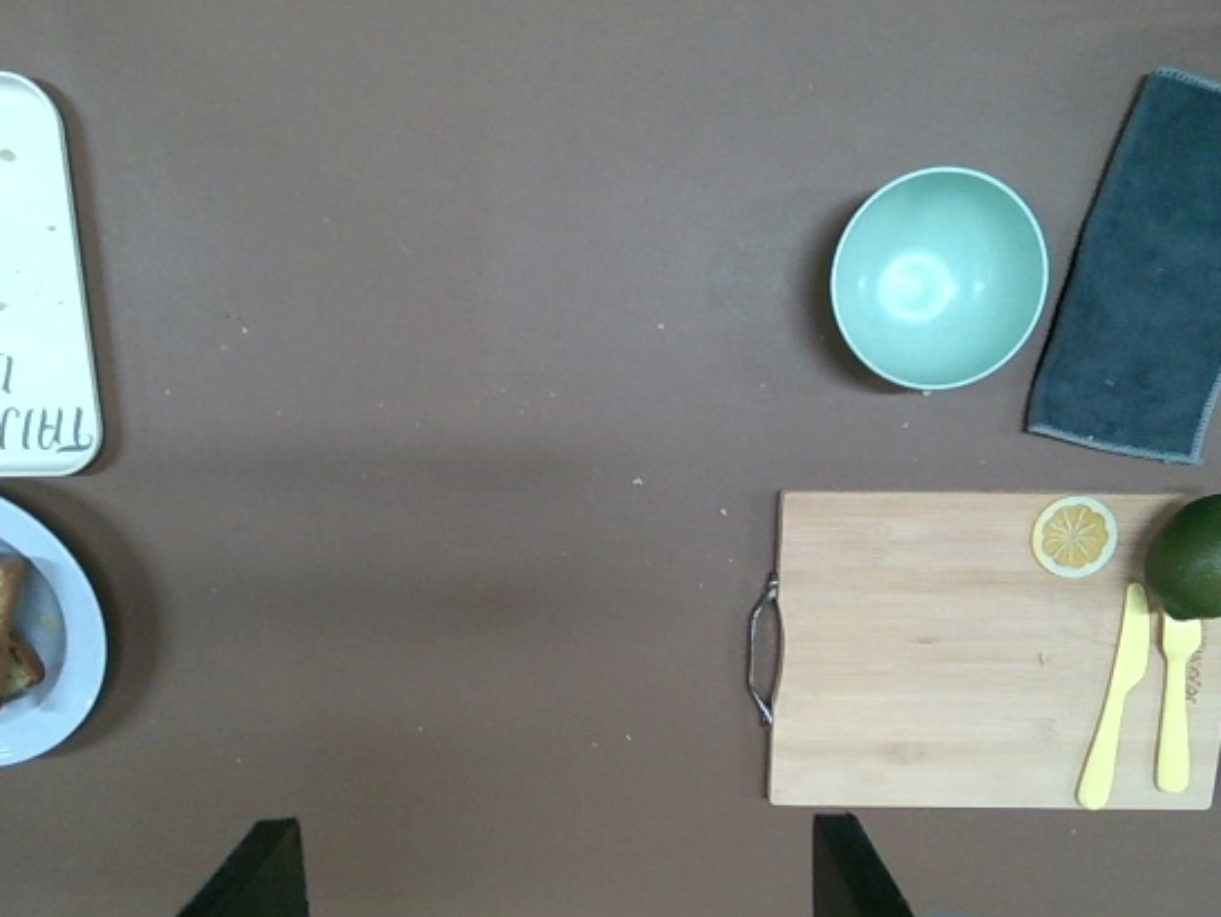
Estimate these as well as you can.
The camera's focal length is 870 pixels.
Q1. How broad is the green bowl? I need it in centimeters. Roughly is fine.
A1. 13 centimeters

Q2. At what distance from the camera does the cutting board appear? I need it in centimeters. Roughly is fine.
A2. 62 centimeters

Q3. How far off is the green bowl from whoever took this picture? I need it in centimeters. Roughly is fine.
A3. 57 centimeters

